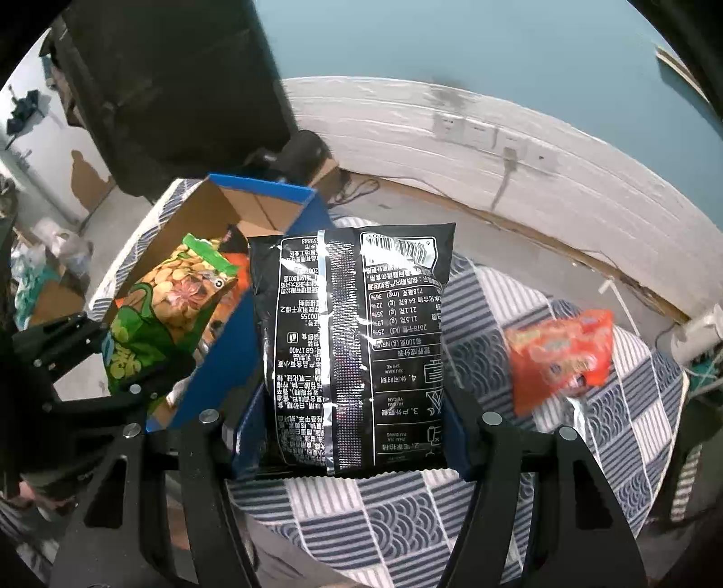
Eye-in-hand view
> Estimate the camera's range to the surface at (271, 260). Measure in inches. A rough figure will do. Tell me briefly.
From the lens, the surface at (271, 260) is about 4 in away.
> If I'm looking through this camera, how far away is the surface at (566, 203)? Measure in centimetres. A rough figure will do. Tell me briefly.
Seen from the camera, the surface at (566, 203) lies at a depth of 57 cm.
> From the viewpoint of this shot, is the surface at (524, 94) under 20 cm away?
no
